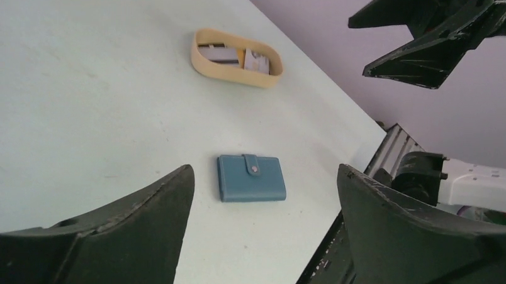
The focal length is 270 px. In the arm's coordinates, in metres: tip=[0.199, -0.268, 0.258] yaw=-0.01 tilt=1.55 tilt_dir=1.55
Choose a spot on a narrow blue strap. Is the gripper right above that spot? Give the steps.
Narrow blue strap: pixel (250, 159)
Going straight down, the gripper lands at: (176, 266)
Offset right in the picture ≈ 0.079 m
Offset up in the picture ≈ 0.162 m
Picture right, in the arm's axes = (cos(yaw), sin(yaw)) = (cos(-0.01), sin(-0.01)) = (1.000, -0.010)
Picture up, in the arm's axes = (-sin(yaw), cos(yaw)) = (0.010, 1.000)
Move = offset right · picture right + offset up · picture up = 0.079 · (1.000, -0.010) + 0.162 · (0.010, 1.000) = (0.081, 0.161) m
Goal = tip + move = (0.199, -0.268) + (0.081, 0.161) = (0.280, -0.107) m
Distance to move = √(0.081² + 0.161²) = 0.180 m
Lined up (within 0.02 m)? 0.180 ≥ 0.02, so no
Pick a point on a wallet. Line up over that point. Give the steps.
Wallet: pixel (250, 178)
Going straight down, the gripper lands at: (176, 266)
Offset right in the picture ≈ 0.082 m
Offset up in the picture ≈ 0.130 m
Picture right, in the arm's axes = (cos(yaw), sin(yaw)) = (cos(-0.01), sin(-0.01)) = (1.000, -0.010)
Picture up, in the arm's axes = (-sin(yaw), cos(yaw)) = (0.010, 1.000)
Move = offset right · picture right + offset up · picture up = 0.082 · (1.000, -0.010) + 0.130 · (0.010, 1.000) = (0.083, 0.129) m
Goal = tip + move = (0.199, -0.268) + (0.083, 0.129) = (0.282, -0.139) m
Distance to move = √(0.083² + 0.129²) = 0.153 m
Lined up already (within 0.02 m)? 0.153 ≥ 0.02, so no
